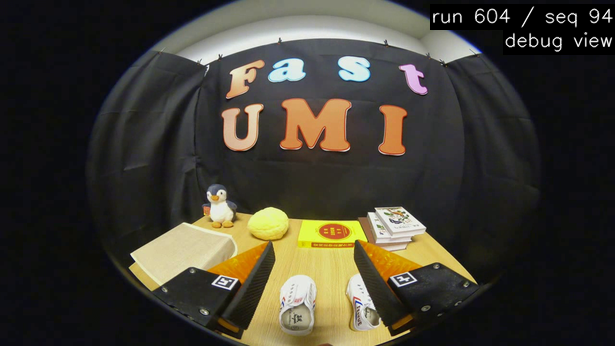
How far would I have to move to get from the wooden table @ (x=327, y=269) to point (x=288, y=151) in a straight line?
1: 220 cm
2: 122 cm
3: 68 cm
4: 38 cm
3
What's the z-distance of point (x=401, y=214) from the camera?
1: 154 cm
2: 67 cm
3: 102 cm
2
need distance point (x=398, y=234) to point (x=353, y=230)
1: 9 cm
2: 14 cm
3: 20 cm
3
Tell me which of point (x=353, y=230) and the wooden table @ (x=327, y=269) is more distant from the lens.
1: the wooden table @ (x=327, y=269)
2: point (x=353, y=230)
2
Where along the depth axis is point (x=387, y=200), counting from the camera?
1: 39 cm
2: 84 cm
2
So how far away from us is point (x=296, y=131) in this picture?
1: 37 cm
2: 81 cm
2
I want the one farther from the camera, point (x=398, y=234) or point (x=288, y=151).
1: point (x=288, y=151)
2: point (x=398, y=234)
1
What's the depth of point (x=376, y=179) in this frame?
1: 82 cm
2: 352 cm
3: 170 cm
1
